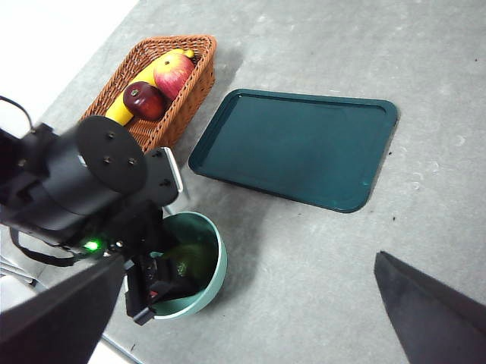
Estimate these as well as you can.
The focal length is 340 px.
Along the image's horizontal axis, which side of the green bowl @ (187, 225) do the jaws fall on?

right

Quick check: is the basket @ (153, 134) to the right of the end effector? Return a boolean.

false

To place the green bowl @ (187, 225) at the basket @ (153, 134), would a person move it down or up in the picture?

up

